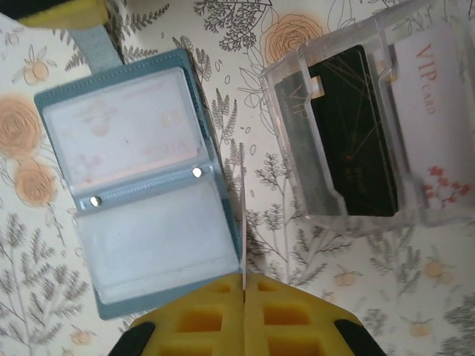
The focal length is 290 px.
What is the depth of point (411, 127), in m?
0.14
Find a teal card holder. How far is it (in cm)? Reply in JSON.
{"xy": [129, 129], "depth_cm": 18.2}
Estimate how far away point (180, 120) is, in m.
0.18
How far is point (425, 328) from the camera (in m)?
0.21
